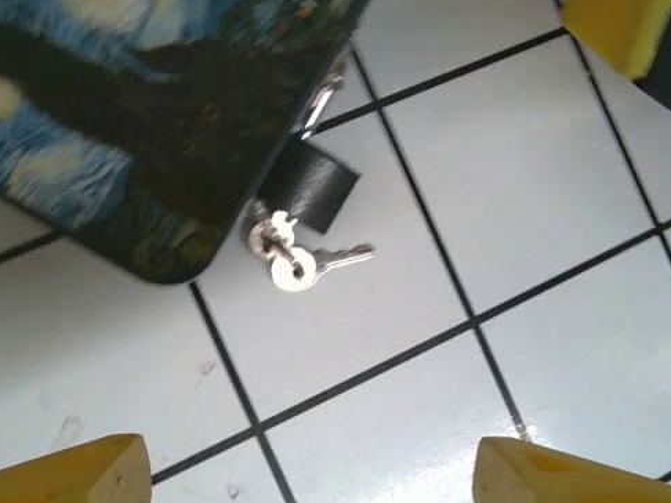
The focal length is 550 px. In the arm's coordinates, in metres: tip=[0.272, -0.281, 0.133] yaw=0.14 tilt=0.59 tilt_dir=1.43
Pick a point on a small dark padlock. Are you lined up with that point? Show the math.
Small dark padlock: at (319, 187)
Going straight down, the gripper lands at: (251, 382)
Error right in the image ≈ 0.026 m
Error up in the image ≈ 0.076 m
Image right, in the arm's axes = (cos(yaw), sin(yaw)) = (cos(0.14), sin(0.14)) = (0.990, 0.140)
Image up, in the arm's axes = (-sin(yaw), cos(yaw)) = (-0.140, 0.990)
Move = error right × image right + error up × image up = 0.026 × (0.990, 0.140) + 0.076 × (-0.140, 0.990) = (0.015, 0.079) m
New position = tip + move = (0.272, -0.281) + (0.015, 0.079) = (0.287, -0.202) m
Distance to move = √(0.015² + 0.079²) = 0.080 m
Lined up (within 0.02 m)? 0.080 ≥ 0.02, so no
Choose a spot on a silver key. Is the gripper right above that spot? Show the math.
Silver key: at (298, 263)
Going straight down, the gripper lands at: (251, 382)
Error right in the image ≈ 0.019 m
Error up in the image ≈ 0.046 m
Image right, in the arm's axes = (cos(yaw), sin(yaw)) = (cos(0.14), sin(0.14)) = (0.990, 0.140)
Image up, in the arm's axes = (-sin(yaw), cos(yaw)) = (-0.140, 0.990)
Move = error right × image right + error up × image up = 0.019 × (0.990, 0.140) + 0.046 × (-0.140, 0.990) = (0.012, 0.048) m
New position = tip + move = (0.272, -0.281) + (0.012, 0.048) = (0.284, -0.233) m
Distance to move = √(0.012² + 0.048²) = 0.049 m
Lined up (within 0.02 m)? 0.049 ≥ 0.02, so no
